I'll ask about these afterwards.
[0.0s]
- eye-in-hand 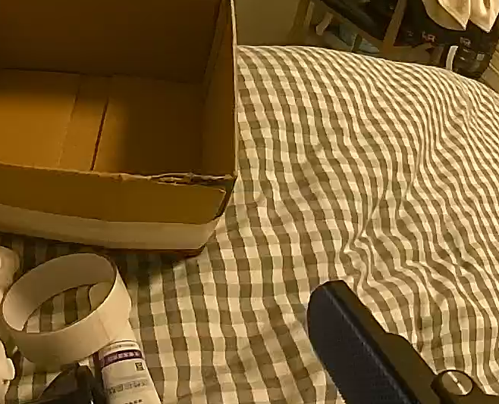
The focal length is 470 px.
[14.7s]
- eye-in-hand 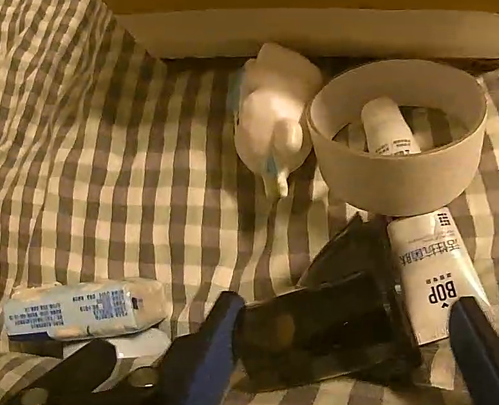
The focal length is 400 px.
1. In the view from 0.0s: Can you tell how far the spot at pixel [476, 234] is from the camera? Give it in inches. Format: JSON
{"estimate_in": 18.1}
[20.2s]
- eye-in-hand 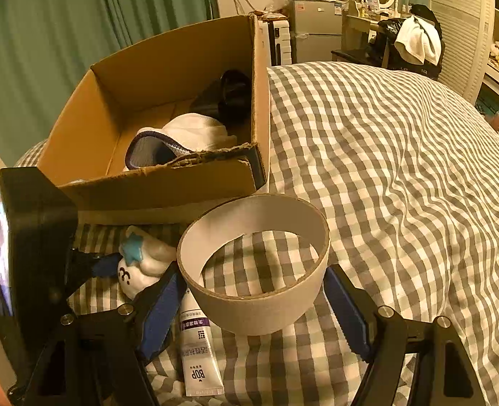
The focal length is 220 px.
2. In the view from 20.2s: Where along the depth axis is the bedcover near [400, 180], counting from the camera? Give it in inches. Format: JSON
{"estimate_in": 8.0}
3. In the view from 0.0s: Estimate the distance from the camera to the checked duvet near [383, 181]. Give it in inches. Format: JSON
{"estimate_in": 17.8}
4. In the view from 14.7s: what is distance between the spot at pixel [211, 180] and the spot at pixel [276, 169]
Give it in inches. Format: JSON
{"estimate_in": 1.9}
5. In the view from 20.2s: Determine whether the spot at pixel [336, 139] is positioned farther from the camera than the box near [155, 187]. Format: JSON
{"estimate": true}
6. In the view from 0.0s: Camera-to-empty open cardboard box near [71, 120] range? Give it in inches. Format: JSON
{"estimate_in": 15.2}
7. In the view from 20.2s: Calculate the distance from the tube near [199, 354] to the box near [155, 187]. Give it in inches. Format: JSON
{"estimate_in": 4.4}
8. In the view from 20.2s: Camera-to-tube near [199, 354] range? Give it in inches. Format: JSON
{"estimate_in": 4.7}
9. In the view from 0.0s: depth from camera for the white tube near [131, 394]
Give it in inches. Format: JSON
{"estimate_in": 10.0}
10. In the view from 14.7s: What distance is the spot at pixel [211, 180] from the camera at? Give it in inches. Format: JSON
{"estimate_in": 8.3}
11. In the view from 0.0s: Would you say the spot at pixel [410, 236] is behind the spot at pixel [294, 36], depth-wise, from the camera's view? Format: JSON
{"estimate": false}
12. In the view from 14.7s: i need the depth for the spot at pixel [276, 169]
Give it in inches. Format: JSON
{"estimate_in": 6.9}
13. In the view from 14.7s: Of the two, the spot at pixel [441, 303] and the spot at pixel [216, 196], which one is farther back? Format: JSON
{"estimate": "spot at pixel [216, 196]"}
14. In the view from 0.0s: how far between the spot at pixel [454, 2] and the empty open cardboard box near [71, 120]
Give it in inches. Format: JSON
{"estimate_in": 47.5}
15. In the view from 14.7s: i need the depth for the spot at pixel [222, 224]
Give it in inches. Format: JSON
{"estimate_in": 7.9}
